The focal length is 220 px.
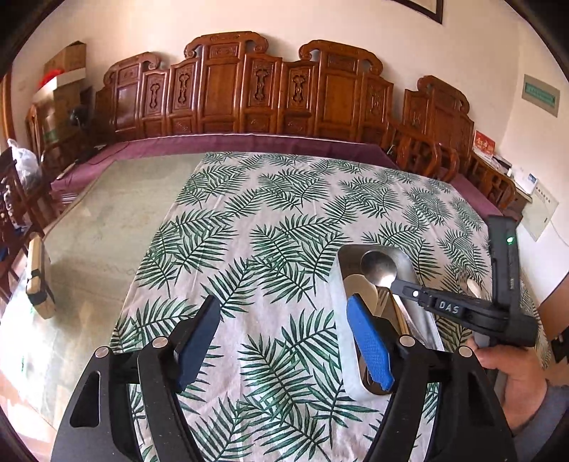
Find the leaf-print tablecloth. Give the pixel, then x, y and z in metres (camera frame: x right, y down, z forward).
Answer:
(277, 231), at (-0.011, -0.019, 0.393)

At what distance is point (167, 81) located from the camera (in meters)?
0.95

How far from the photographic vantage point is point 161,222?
15.08 inches

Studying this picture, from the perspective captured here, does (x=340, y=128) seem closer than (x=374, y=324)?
No

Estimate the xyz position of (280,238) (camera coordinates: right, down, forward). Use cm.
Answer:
(-0.7, -0.6, 37.7)

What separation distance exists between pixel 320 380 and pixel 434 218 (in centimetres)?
50.7

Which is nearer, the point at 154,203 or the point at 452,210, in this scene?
the point at 154,203

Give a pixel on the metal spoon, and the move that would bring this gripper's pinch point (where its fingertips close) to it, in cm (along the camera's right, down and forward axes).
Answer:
(379,265), offset (13.8, -0.1, 16.5)

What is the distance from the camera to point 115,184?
0.48m

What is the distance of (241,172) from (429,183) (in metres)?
0.66

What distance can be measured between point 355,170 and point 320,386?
1.945 feet

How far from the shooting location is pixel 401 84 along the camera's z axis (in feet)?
3.28

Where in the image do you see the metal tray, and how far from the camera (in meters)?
(341, 284), 0.252 meters

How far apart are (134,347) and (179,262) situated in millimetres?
153

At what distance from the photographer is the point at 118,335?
214 mm

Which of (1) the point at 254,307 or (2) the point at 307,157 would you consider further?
(2) the point at 307,157

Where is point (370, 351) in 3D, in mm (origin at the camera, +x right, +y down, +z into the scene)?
(41, 52, 88)

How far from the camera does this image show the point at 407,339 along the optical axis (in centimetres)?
7.8

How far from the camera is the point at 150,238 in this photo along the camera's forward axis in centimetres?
34.9

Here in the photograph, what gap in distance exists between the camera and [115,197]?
438mm
